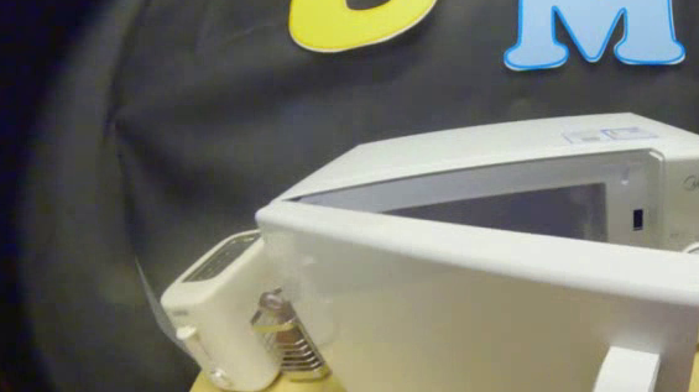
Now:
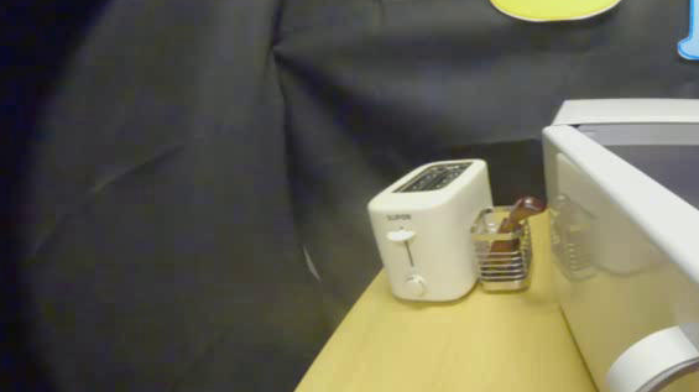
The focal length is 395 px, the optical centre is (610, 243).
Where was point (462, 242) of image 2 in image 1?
[244, 335]
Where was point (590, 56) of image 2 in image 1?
[401, 83]
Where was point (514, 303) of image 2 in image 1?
[319, 390]
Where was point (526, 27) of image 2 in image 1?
[328, 60]
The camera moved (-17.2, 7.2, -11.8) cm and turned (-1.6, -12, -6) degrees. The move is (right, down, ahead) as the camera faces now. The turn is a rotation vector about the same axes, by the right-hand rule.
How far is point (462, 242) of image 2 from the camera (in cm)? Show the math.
In image 1: (244, 335)
Lens distortion: too large to triangulate
Depth ≈ 52.9 cm
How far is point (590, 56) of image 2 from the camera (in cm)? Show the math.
In image 1: (401, 83)
Lens distortion: too large to triangulate
Depth ≈ 72.4 cm
